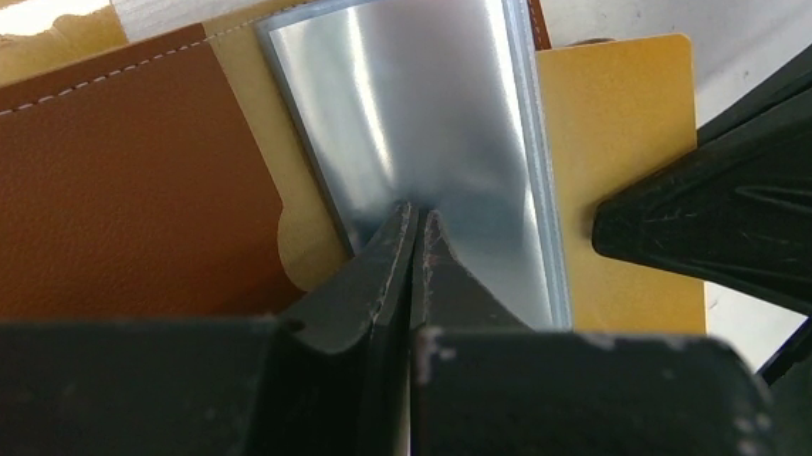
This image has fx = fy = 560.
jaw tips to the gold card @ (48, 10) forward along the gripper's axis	10 mm
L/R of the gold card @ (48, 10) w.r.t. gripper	left
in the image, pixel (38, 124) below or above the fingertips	above
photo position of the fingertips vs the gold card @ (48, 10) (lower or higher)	lower
